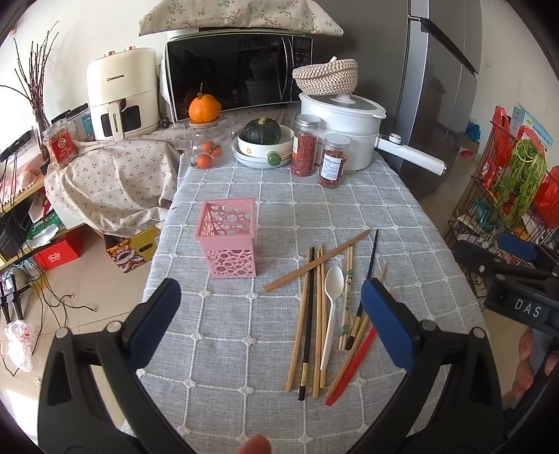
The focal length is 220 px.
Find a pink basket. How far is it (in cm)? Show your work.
Position in the image: (226, 227)
Edge pixels: (224, 199), (225, 276)
Apparent size = sqrt((225 - 224)^2 + (276 - 199)^2) = 77 px
Physical size ≈ 11.7 cm
Depth = focal length * physical size / apparent size = 220 * 11.7 / 77 = 33.4 cm
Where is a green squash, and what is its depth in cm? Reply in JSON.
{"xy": [262, 131], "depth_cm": 50.3}
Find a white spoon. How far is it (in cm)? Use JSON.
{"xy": [334, 281], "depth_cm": 31.3}
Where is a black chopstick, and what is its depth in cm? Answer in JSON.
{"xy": [358, 316], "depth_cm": 26.7}
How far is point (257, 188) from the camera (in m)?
0.487
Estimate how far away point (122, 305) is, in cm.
56.2
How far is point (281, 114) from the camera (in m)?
0.690
